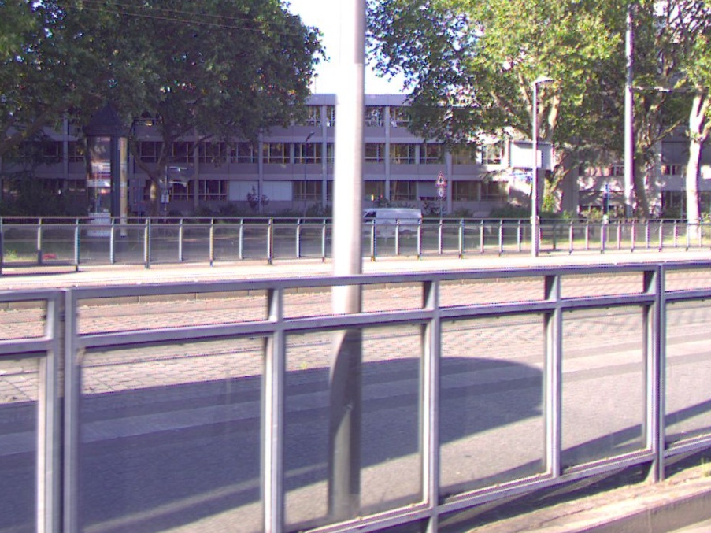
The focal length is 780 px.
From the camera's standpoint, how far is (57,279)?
10718 millimetres

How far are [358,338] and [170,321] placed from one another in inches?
95.1

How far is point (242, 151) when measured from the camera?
65.4m

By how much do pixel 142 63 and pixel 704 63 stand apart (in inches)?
1205

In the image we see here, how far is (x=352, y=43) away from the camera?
2.78 meters

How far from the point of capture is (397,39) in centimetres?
4248

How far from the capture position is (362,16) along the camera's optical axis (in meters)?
2.86

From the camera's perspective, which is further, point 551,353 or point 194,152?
point 194,152

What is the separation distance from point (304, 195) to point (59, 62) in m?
44.2

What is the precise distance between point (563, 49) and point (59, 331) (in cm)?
3655

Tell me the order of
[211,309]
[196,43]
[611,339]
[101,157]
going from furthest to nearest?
[196,43], [101,157], [211,309], [611,339]

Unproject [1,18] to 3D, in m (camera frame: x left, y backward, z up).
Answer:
(9.30, -18.91, 6.28)

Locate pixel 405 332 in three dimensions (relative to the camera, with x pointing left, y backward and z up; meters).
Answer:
(-0.54, -9.39, -0.73)

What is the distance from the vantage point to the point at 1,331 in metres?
8.34

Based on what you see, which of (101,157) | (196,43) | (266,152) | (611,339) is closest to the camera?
(611,339)

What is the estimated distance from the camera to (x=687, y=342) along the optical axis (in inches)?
293

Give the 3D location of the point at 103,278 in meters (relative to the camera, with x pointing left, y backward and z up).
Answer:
(3.74, -11.17, -0.19)

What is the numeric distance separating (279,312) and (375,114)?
59048 mm

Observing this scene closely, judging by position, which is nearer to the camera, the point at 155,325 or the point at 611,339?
the point at 611,339

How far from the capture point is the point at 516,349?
672 cm

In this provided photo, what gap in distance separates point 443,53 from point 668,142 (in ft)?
112

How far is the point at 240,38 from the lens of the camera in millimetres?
28753

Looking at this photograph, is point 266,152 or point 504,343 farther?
point 266,152
